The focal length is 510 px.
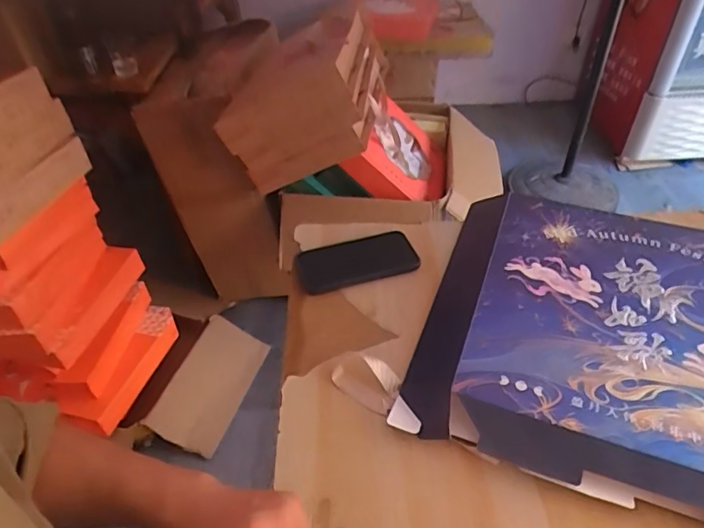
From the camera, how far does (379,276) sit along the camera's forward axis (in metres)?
0.67

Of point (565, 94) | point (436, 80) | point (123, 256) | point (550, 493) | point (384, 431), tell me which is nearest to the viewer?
point (550, 493)

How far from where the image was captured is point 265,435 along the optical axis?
4.245ft

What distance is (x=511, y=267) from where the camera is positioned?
24.28 inches

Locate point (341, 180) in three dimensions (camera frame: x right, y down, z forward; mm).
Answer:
(-26, -214, 1317)

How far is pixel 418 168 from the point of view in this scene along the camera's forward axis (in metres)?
1.36

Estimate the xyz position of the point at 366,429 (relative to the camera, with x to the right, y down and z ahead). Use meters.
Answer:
(0.014, 0.165, 0.512)

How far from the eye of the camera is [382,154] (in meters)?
1.23

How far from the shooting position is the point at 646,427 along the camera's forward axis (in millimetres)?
467

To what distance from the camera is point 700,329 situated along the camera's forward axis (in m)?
0.54

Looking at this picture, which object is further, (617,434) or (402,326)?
(402,326)

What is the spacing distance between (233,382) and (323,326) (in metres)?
0.83

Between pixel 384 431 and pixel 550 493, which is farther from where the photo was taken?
pixel 384 431

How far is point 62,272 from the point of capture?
109.2 centimetres

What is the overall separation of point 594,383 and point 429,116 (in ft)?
3.65

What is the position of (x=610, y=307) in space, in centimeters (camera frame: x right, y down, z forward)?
(28.6, 4.8, 56.8)

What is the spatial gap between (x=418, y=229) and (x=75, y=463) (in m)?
0.48

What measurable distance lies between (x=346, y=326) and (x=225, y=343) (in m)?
0.87

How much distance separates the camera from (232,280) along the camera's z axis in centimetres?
153.6

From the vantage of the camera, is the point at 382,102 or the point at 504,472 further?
the point at 382,102

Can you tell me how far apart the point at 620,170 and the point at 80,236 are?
5.487 feet

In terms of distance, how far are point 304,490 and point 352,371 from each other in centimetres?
13.5

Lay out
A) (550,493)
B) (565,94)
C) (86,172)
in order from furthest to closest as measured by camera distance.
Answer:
(565,94) → (86,172) → (550,493)
